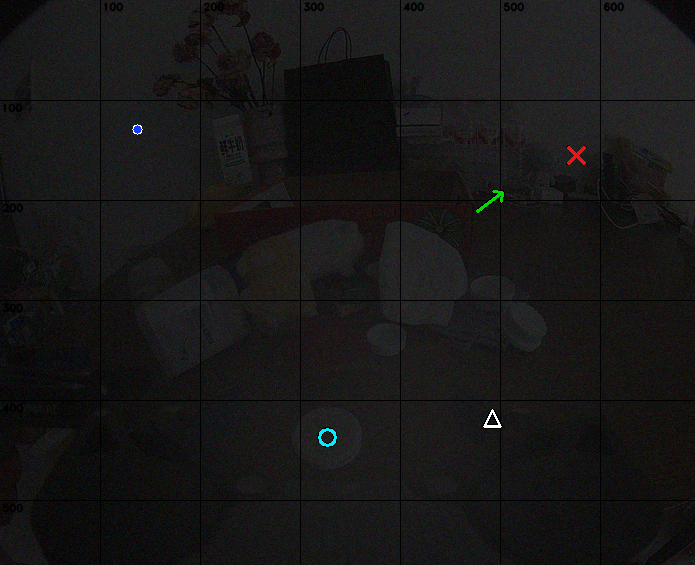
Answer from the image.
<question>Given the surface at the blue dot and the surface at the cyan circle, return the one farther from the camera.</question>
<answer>The surface at the blue dot is further away.</answer>
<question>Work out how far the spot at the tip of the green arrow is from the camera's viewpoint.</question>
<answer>It's 22.8 inches away.</answer>
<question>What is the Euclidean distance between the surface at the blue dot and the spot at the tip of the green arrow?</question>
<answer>Approximately 47.4 inches.</answer>
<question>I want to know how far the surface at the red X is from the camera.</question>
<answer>That's 24.0 inches.</answer>
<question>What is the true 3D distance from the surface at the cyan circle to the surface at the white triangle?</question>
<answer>About 4.2 inches apart.</answer>
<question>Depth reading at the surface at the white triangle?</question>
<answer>It's 3.6 inches away.</answer>
